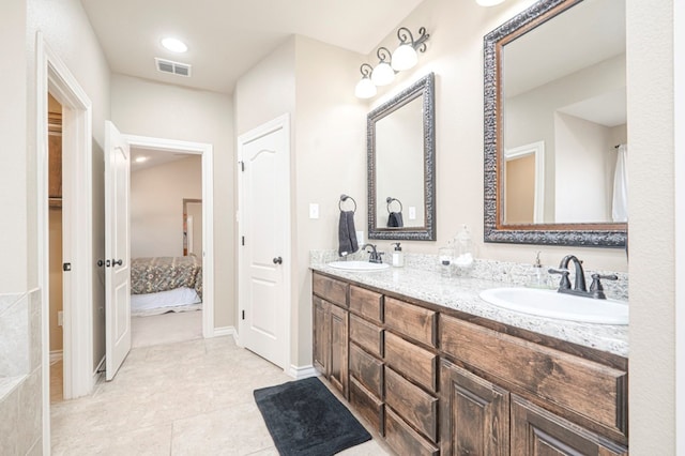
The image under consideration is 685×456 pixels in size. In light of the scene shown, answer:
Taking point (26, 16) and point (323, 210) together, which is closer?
point (26, 16)

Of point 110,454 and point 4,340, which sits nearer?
point 4,340

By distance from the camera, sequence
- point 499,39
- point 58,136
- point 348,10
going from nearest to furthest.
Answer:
point 499,39 < point 348,10 < point 58,136

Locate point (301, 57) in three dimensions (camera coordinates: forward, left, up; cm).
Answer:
(252, 33, 138)

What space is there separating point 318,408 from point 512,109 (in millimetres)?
2080

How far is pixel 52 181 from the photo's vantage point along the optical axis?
8.83 ft

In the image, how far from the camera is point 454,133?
190cm

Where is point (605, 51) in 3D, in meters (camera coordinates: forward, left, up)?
(1.24, -1.04, 0.70)

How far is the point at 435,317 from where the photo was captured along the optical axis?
1279mm

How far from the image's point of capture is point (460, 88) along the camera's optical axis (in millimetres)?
1849

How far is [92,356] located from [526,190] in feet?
10.1

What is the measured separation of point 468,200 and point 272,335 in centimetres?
198

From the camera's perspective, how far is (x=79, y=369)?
222cm

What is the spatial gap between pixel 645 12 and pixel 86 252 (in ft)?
9.96

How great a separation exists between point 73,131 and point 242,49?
4.78 feet

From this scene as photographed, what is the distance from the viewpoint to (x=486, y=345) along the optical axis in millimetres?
1060

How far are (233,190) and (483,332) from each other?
3.09 metres

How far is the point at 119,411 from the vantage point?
205cm

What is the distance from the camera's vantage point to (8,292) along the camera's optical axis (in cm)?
135

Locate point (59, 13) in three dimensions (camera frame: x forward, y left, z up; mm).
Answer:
(1779, 1612, 1222)

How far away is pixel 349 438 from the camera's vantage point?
5.70 feet

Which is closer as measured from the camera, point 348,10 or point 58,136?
point 348,10

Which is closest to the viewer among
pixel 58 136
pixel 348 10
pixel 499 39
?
pixel 499 39
